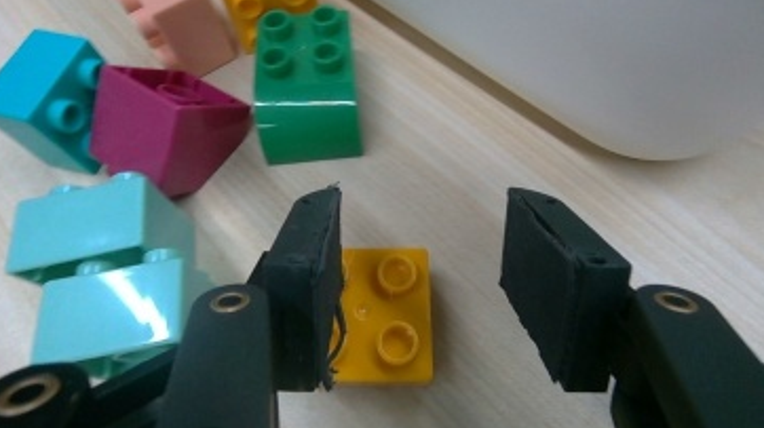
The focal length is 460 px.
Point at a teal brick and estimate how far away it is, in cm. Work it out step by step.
Position in the image: (34, 102)
Endpoints: (27, 146), (96, 53)
Apparent size = sqrt((96 - 27)^2 + (146 - 53)^2) = 116 px
Actual size: about 3.5 cm
Depth = focal length * actual size / apparent size = 460 * 3.5 / 116 = 13.9 cm
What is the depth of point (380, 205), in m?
0.141
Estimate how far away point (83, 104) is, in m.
0.139
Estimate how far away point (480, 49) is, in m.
0.141
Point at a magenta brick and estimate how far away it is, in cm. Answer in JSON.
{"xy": [172, 125], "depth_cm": 12.5}
